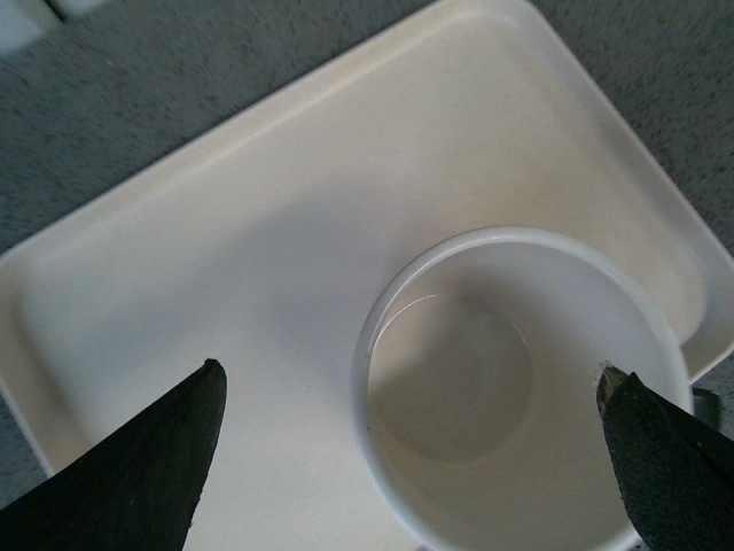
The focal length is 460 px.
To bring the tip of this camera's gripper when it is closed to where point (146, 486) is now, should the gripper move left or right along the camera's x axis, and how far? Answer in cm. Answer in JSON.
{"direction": "left", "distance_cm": 4.3}

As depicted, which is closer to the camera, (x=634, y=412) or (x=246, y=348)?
(x=634, y=412)

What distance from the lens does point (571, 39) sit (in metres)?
0.246

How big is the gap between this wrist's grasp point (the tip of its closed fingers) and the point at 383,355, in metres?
0.105

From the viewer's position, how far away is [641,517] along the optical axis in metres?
0.086

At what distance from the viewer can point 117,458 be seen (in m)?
0.068

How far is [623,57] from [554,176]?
0.082 meters

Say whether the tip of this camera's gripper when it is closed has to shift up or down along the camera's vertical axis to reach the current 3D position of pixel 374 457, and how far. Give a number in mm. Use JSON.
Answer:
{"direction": "down", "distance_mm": 24}

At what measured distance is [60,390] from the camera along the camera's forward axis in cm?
20.3

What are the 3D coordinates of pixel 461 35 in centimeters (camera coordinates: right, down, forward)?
(5.1, -13.3, 24.5)

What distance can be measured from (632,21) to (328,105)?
17.4cm

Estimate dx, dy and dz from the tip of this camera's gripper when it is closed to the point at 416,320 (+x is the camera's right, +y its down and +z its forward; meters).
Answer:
(0.014, -0.004, 0.108)

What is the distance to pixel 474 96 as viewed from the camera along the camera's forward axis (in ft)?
0.778

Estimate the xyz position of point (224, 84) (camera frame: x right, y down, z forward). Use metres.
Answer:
(-0.073, -0.102, 0.235)

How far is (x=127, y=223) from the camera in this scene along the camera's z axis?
0.218 meters

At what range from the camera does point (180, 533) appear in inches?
3.29

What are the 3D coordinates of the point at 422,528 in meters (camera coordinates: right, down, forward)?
(0.014, 0.062, 0.114)

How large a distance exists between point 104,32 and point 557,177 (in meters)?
0.248

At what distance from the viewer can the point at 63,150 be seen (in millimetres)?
225

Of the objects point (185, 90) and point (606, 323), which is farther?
point (185, 90)

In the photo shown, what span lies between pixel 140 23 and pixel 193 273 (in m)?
0.142

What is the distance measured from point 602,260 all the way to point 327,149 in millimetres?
144

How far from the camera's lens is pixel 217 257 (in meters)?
0.217

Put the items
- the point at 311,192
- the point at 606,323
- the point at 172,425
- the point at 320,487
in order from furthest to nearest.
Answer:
1. the point at 311,192
2. the point at 320,487
3. the point at 606,323
4. the point at 172,425

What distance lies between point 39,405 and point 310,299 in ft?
0.413

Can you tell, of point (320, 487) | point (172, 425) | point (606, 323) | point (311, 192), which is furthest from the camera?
point (311, 192)

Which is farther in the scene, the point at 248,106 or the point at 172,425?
the point at 248,106
